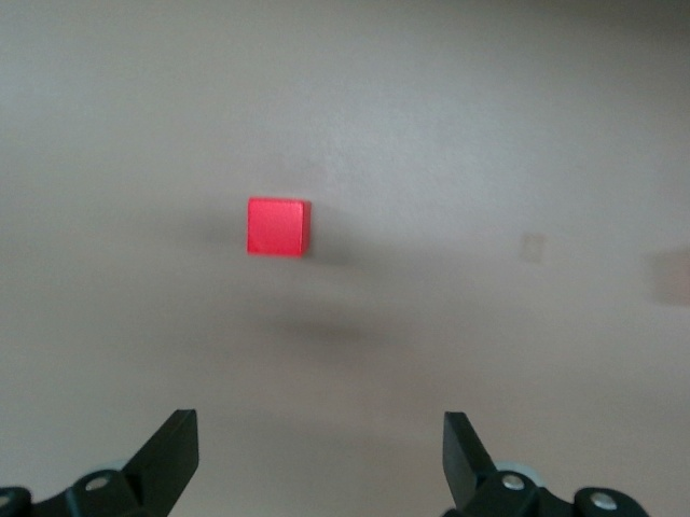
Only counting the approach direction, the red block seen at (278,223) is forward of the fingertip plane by 8.1 inches.
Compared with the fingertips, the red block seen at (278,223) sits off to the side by 2.0 inches to the left.
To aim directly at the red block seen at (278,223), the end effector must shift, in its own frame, up.
